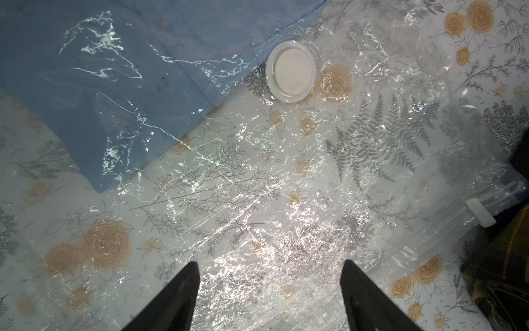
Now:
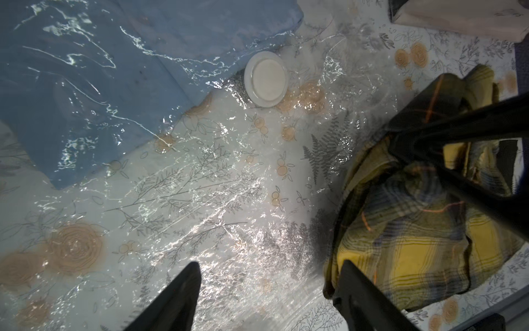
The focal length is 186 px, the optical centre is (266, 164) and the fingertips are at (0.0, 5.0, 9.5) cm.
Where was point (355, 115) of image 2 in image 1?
[390, 100]
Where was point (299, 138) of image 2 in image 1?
[321, 131]
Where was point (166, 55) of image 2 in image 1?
[186, 59]
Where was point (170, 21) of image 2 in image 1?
[188, 22]
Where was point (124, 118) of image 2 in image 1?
[151, 126]
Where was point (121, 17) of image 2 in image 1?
[143, 27]
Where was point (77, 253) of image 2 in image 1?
[108, 247]
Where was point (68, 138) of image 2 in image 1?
[106, 148]
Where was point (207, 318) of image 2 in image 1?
[233, 320]
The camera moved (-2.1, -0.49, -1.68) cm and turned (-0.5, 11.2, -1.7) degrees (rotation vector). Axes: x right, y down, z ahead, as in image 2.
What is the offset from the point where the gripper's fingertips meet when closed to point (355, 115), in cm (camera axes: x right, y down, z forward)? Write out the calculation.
In image 1: (390, 100)
Lens distortion: small
With the camera's turn undone = (390, 100) rotated by (0.5, -11.2, 1.7) degrees = (345, 108)
Disparity in x = 345 - 355 = -10 px
Pixels from centre = 345 - 266 = 79 px
Depth = (focal length * move right - pixels from centre * move ahead) / disparity = (186 * (-2.1) - 79 * (-1.68)) / (-10) = (-390.6 - (-132.72)) / (-10) = -257.88 / (-10) = 25.8 cm
Right of the camera ≈ 12.4 cm
Down from the camera ≈ -6.3 cm
Offset = (right, down, depth) - fingertips = (12.4, -6.3, 25.8) - (0.0, 5.0, 9.5) = (12.4, -11.3, 16.3) cm
Would the fingertips close on that exact spot? no
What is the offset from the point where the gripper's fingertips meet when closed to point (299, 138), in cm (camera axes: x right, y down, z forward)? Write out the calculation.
In image 1: (321, 131)
Lens distortion: small
With the camera's turn undone = (321, 131) rotated by (0.5, -11.2, 1.7) degrees = (284, 132)
Disparity in x = 284 - 299 = -15 px
Pixels from centre = 284 - 266 = 18 px
Depth = (focal length * move right - pixels from centre * move ahead) / disparity = (186 * (-2.1) - 18 * (-1.68)) / (-15) = (-390.6 - (-30.24)) / (-15) = -360.36 / (-15) = 24.0 cm
Right of the camera ≈ 4.3 cm
Down from the camera ≈ -3.1 cm
Offset = (right, down, depth) - fingertips = (4.3, -3.1, 24.0) - (0.0, 5.0, 9.5) = (4.3, -8.1, 14.5) cm
Would the fingertips close on that exact spot? no
